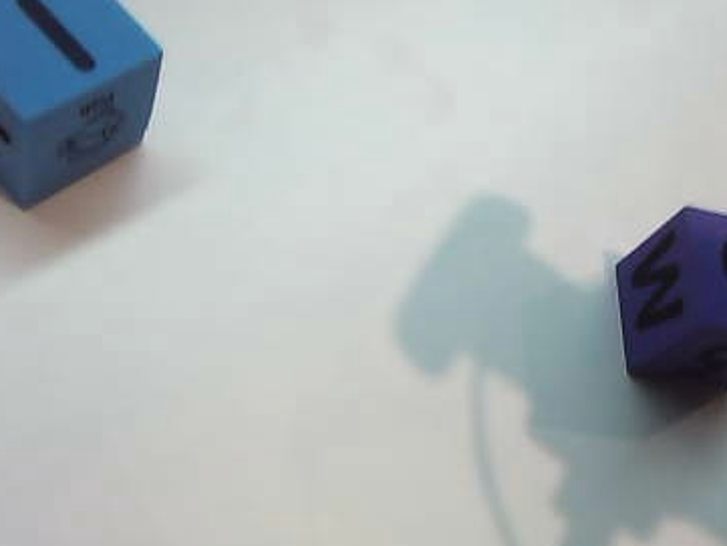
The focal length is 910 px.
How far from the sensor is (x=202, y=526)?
285 millimetres

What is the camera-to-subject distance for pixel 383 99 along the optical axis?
385 mm

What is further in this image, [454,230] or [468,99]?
[468,99]

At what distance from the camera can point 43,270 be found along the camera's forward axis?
0.307 meters

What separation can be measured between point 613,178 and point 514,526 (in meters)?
0.171

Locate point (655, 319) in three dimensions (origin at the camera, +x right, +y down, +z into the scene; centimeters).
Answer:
(11.4, 1.8, 34.9)

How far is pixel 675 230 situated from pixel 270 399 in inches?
6.55

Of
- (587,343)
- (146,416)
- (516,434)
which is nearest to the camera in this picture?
(146,416)

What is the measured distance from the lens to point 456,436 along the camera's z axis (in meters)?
0.325

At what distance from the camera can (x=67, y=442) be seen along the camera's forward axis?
11.22 inches

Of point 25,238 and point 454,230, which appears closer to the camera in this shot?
point 25,238

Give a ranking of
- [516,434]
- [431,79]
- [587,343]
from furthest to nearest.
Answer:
1. [431,79]
2. [587,343]
3. [516,434]

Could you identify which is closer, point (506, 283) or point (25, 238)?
point (25, 238)

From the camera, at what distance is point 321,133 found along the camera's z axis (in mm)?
367

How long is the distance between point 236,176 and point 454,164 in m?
0.092

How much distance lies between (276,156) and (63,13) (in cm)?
9.2

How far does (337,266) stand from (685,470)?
158mm

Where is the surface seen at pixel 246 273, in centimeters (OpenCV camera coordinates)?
(-4.1, 0.0, 32.9)

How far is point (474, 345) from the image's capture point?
13.56 inches

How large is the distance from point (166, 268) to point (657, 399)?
7.75 inches

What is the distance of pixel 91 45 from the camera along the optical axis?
29.1cm

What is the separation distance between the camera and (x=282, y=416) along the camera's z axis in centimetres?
30.9

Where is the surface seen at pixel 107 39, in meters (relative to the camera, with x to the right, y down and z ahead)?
(-0.078, -0.072, 0.294)
